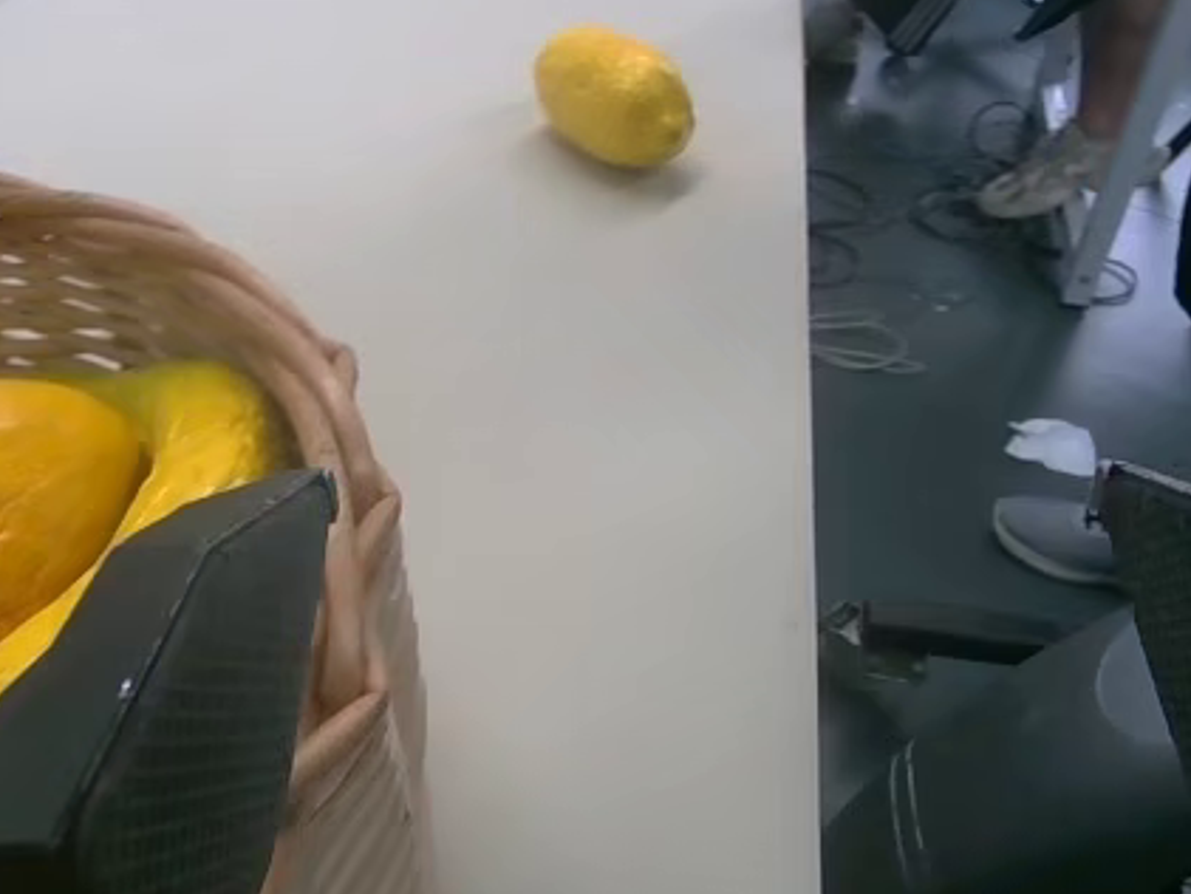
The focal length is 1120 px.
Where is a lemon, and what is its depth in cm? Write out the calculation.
Position in the image: (612, 94)
Edge pixels: (539, 60), (688, 135)
Span in pixels = √((688 − 539)² + (135 − 60)²) = 167 px
Real span ≈ 6.6 cm
Depth = focal length × real span / span in pixels = 1120 × 6.6 / 167 = 44.3 cm
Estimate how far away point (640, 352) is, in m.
0.34
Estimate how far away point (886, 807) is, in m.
0.44
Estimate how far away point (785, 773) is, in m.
0.24
